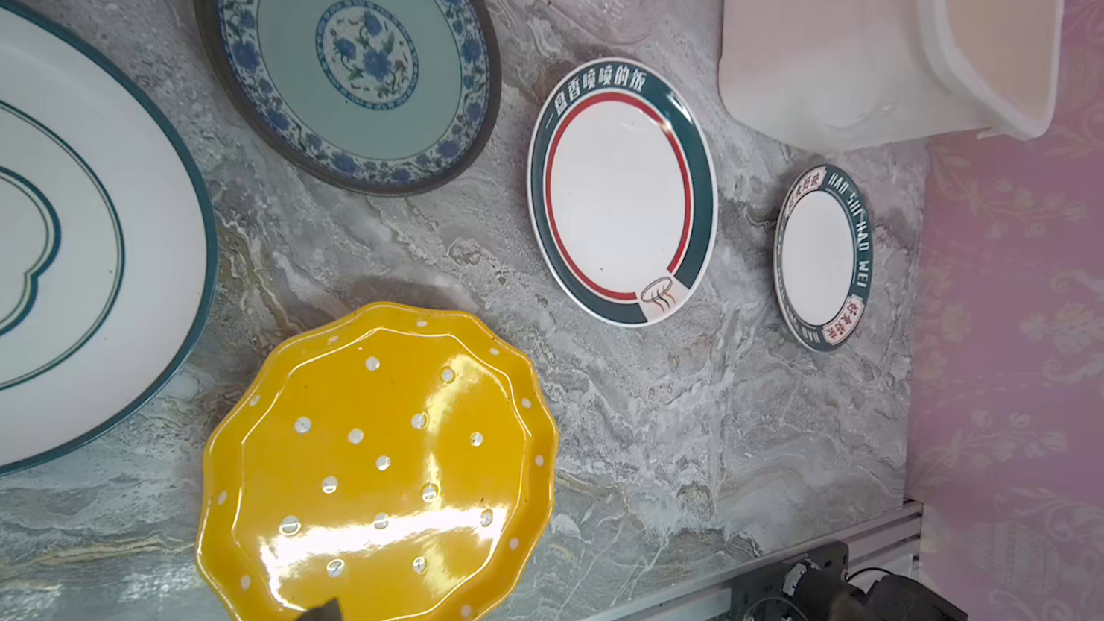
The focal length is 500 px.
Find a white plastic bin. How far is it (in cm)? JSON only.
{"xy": [889, 7], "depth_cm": 33.4}
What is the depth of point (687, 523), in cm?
45.2
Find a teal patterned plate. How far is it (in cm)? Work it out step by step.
Position in the image: (348, 32)
Edge pixels: (206, 49), (497, 49)
Size in pixels = 497 − 206 = 291 px
Physical size ≈ 14.9 cm
Depth = focal length × physical size ÷ size in pixels = 500 × 14.9 ÷ 291 = 25.6 cm
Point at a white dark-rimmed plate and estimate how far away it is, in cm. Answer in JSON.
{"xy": [621, 162], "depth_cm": 38.4}
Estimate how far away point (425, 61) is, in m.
0.30
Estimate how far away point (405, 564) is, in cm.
30.3
